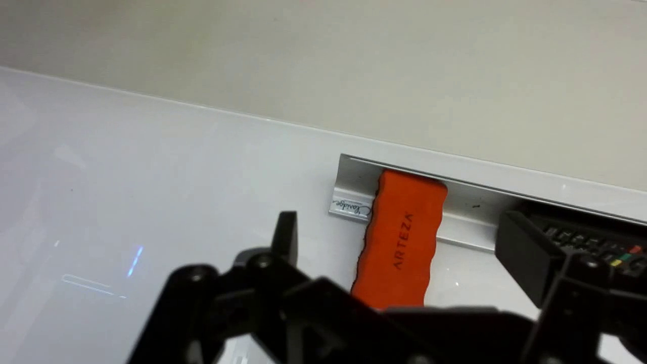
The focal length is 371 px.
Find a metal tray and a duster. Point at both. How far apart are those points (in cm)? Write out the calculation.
Metal tray: at (465, 230), depth ≈ 34.8 cm
Duster: at (401, 239), depth ≈ 29.5 cm
Gap in the image plane ≈ 7.0 cm
Depth gap = 34.8 - 29.5 = 5.3 cm
Distance = √(gap in the image plane² + depth gap²) = √(7.0² + 5.3²) = 8.8 cm
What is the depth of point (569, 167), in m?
0.401
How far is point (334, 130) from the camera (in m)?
0.406
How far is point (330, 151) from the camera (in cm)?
39.3
